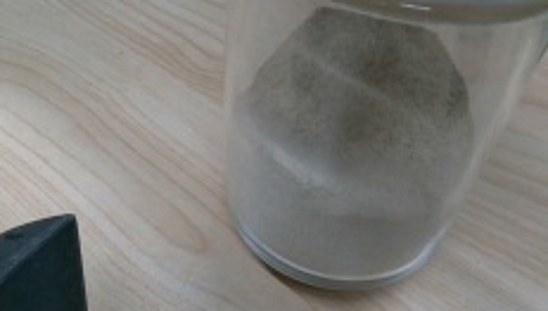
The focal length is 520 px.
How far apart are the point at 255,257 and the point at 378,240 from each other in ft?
0.110

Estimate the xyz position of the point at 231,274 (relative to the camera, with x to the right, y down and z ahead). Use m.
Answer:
(-0.010, 0.028, 0.119)

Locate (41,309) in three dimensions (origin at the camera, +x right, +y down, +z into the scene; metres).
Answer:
(-0.032, 0.021, 0.069)

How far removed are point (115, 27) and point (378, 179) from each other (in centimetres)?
12.9

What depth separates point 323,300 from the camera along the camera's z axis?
0.115m

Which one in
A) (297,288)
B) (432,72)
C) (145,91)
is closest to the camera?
(432,72)

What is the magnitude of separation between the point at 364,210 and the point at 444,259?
4.2 centimetres

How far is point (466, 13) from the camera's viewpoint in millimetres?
67

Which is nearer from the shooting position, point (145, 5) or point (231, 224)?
point (231, 224)

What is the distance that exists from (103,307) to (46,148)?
0.175 ft

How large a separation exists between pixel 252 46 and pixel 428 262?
2.83 inches

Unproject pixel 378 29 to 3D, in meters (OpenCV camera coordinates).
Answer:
(0.014, -0.017, 0.070)

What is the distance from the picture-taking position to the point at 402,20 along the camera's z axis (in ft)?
0.223

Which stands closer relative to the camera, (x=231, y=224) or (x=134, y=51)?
(x=231, y=224)

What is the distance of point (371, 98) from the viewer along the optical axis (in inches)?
3.06

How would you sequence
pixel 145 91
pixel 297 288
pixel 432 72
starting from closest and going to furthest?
pixel 432 72 < pixel 297 288 < pixel 145 91

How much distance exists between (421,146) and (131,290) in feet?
0.232

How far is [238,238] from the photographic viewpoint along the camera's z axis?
126 millimetres

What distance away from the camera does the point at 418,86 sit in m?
0.076

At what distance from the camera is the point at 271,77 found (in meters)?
0.083

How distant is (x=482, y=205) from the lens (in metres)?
0.137

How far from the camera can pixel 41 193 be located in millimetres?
132

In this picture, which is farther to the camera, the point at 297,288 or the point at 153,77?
the point at 153,77
